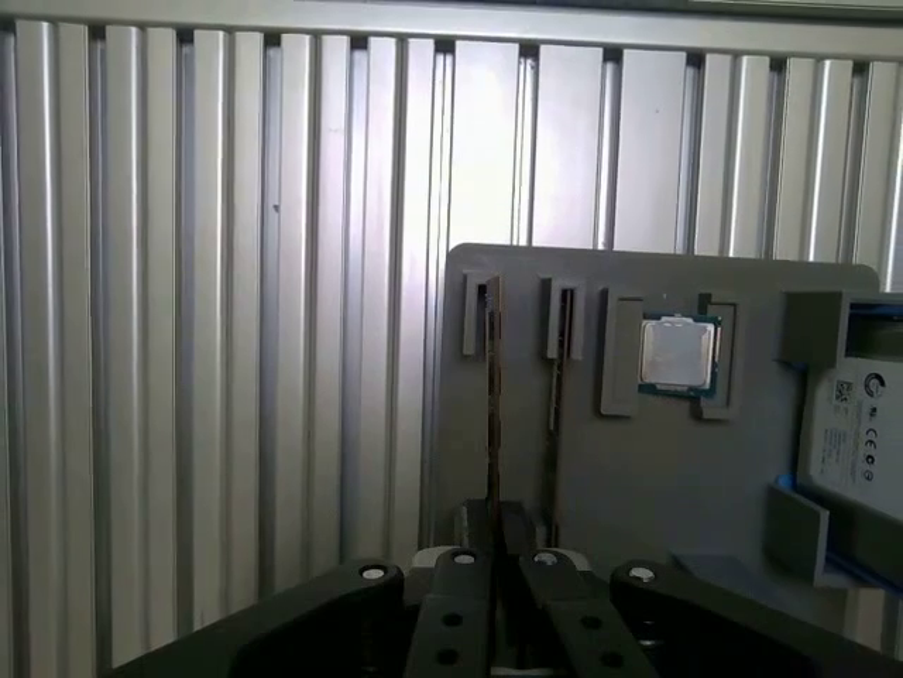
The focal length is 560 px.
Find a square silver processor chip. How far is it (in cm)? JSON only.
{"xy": [679, 342], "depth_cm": 25.0}
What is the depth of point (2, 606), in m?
0.269
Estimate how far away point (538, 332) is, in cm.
25.7
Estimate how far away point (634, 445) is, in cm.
26.2
